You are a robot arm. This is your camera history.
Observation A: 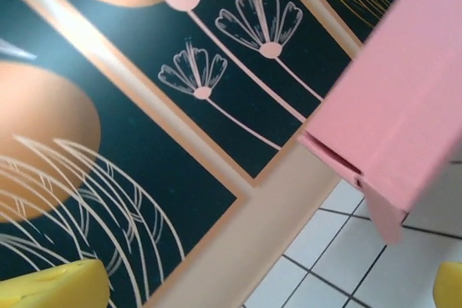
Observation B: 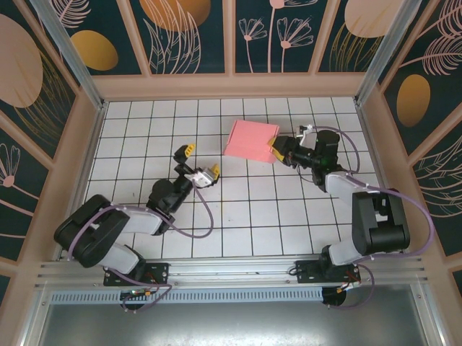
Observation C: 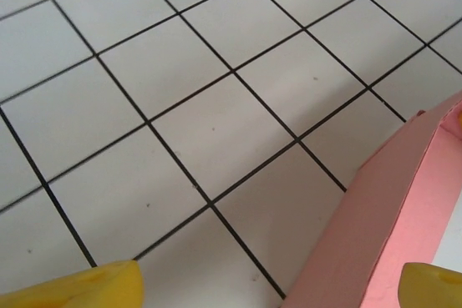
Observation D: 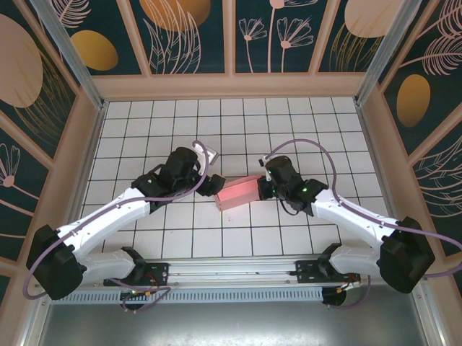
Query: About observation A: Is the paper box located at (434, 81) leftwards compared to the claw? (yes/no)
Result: no
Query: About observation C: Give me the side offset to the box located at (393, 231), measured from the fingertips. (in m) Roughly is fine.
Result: right: 0.06
